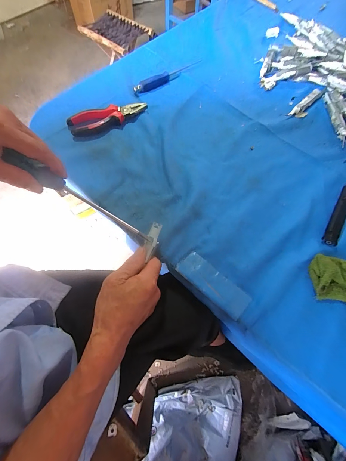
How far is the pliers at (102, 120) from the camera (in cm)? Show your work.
Opposite edges: (67, 127), (147, 107)
Actual span across the view ≈ 16.8 cm
Span in the image = √((147 - 67)² + (127 - 107)²) = 82 px
Focal length ≈ 220 px
Distance = focal length × actual span / span in the image = 220 × 16.8 / 82 = 45.1 cm
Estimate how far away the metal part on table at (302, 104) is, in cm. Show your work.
Opposite edges: (319, 89), (295, 116)
Actual span across the view ≈ 8.1 cm
Span in the image = √((319 - 295)² + (116 - 89)²) = 36 px
Distance = focal length × actual span / span in the image = 220 × 8.1 / 36 = 49.5 cm
